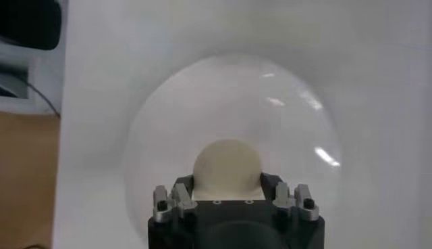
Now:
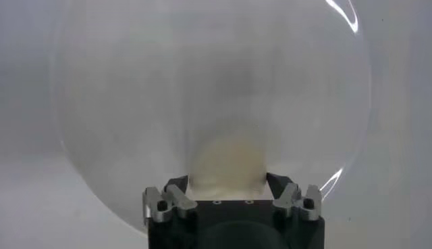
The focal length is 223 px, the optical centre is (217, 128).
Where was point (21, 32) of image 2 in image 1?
[109, 120]
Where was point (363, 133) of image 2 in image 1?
[337, 207]
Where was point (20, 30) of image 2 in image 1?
[108, 118]
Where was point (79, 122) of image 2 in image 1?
[134, 182]
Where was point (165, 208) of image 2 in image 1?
on the gripper
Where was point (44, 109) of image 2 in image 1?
[112, 171]
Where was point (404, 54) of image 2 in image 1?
[371, 150]
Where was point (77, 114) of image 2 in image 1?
[135, 176]
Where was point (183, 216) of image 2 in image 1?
on the gripper
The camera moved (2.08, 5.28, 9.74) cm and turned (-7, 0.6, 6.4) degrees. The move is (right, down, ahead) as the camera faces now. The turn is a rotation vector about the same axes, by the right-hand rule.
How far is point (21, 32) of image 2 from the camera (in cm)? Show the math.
Match in image 1: (109, 120)
Lens distortion: small
With the camera's turn undone = (109, 120) rotated by (7, -0.6, -6.4) degrees = (103, 105)
Disparity in x = 103 − 21 = 82 px
Pixels from centre = 103 − 217 = -114 px
Depth = (focal length × move right − pixels from centre × move ahead) ÷ disparity = (223 × 2.08 − (-114) × 9.74) ÷ 82 = (463.84 − (-1110.36)) ÷ 82 = 1574.2 ÷ 82 = 19.2 cm
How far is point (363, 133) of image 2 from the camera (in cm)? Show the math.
Match in image 1: (337, 207)
Lens distortion: small
With the camera's turn undone = (337, 207) rotated by (7, -0.6, -6.4) degrees = (337, 164)
Disparity in y = 164 − 133 = 31 px
Pixels from centre = 164 − 128 = 36 px
Depth = (focal length × move down − pixels from centre × move ahead) ÷ disparity = (223 × 5.28 − 36 × 9.74) ÷ 31 = (1177.44 − 350.64) ÷ 31 = 826.8 ÷ 31 = 26.7 cm
